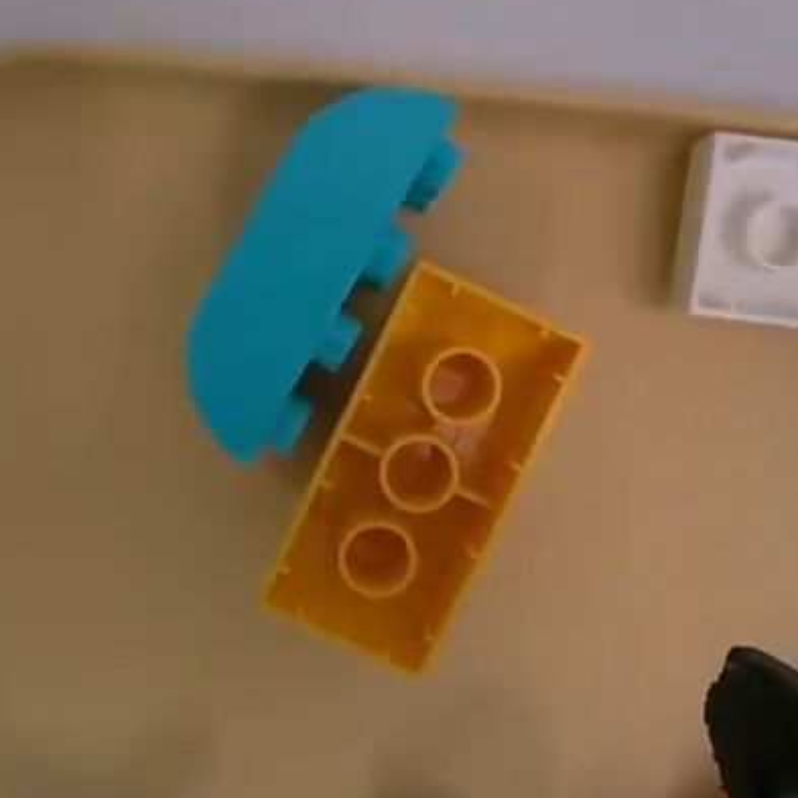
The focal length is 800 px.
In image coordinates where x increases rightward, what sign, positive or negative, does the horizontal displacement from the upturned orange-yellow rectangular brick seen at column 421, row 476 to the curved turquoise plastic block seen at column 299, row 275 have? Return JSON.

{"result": "negative"}

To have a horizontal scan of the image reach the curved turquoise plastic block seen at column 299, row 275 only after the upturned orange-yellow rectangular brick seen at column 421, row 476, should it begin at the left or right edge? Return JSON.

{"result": "right"}

